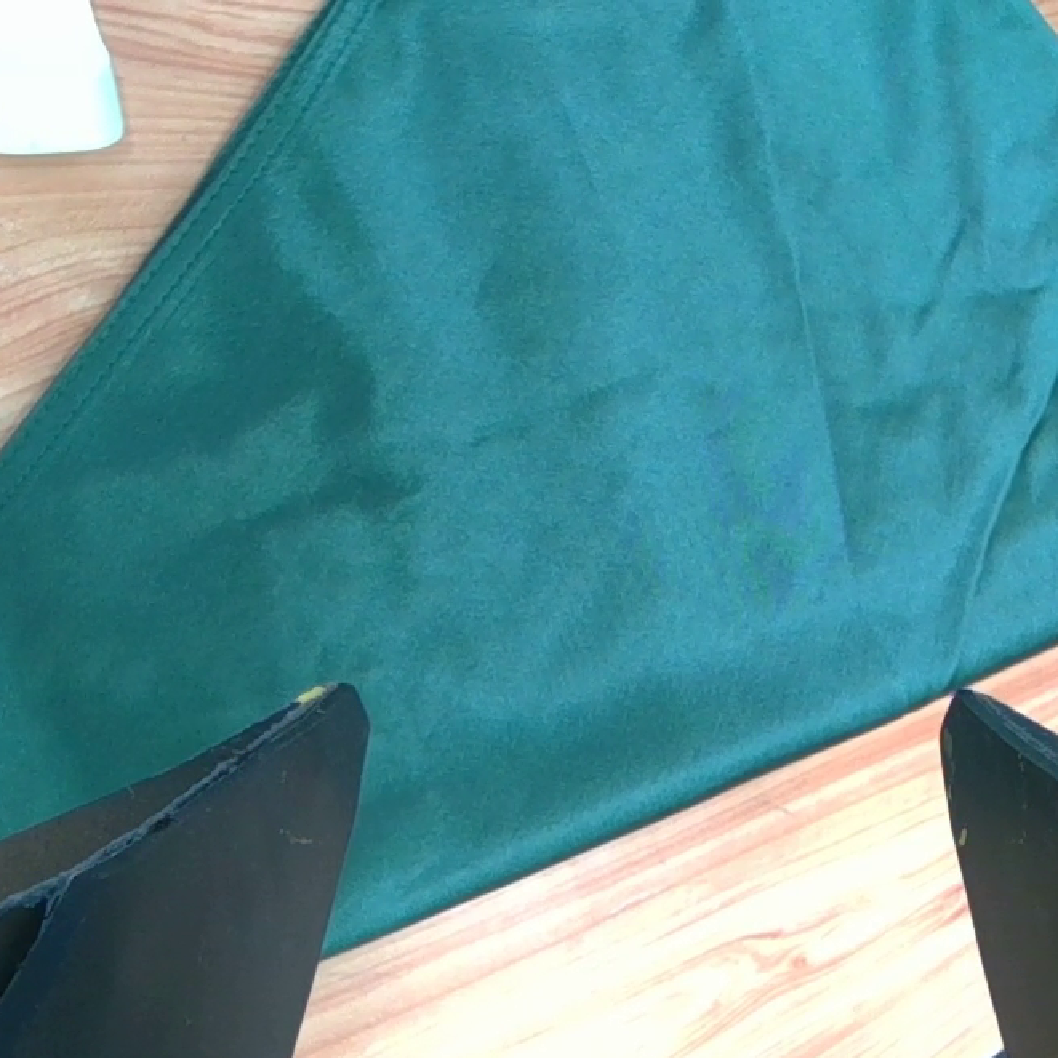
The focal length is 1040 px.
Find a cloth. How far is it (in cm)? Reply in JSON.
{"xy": [687, 365], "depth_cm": 29.0}
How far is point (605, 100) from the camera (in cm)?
27.3
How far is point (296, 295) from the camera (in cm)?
23.6
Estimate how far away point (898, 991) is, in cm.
34.3
